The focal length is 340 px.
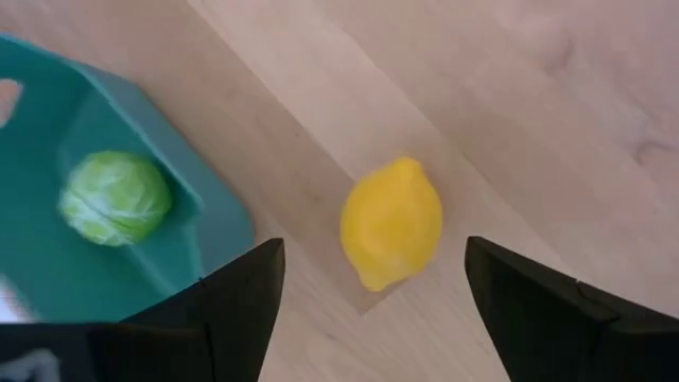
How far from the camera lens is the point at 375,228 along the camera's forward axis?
138 mm

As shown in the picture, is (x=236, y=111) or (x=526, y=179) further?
(x=236, y=111)

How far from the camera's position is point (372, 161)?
6.73 inches

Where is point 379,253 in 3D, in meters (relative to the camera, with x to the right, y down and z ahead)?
(0.015, 0.025, 0.139)

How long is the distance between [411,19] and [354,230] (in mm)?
98

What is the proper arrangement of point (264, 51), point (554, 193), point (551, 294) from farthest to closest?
point (264, 51) → point (554, 193) → point (551, 294)

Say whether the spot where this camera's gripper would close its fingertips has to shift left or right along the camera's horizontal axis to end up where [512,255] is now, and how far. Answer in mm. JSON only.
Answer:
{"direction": "right", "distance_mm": 34}

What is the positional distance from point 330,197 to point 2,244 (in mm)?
172

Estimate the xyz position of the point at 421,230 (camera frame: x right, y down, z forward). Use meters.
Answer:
(0.032, 0.015, 0.136)

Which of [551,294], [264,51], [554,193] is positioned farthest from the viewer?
[264,51]

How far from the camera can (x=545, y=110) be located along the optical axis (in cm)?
14.6

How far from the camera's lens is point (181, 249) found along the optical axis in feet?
0.691

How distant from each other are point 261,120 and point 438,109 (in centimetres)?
9.1

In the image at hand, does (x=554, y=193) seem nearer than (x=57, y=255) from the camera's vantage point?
Yes

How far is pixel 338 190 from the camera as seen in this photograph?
178 mm

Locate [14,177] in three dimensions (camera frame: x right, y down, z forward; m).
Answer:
(-0.188, -0.008, 0.195)

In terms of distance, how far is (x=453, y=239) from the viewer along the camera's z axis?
167 mm

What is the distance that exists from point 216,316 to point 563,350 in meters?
0.065

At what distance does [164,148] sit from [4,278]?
0.342 feet

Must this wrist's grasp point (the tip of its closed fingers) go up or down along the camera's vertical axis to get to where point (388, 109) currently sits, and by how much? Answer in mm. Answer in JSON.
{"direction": "up", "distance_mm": 58}

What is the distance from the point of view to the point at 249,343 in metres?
0.076

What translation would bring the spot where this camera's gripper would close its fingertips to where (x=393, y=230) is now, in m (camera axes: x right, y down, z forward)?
(0.010, -0.003, 0.026)

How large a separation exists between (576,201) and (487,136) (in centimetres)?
4.7

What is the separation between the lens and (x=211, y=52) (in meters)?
0.184

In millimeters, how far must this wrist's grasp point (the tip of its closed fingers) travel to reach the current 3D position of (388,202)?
32

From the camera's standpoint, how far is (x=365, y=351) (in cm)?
19.1
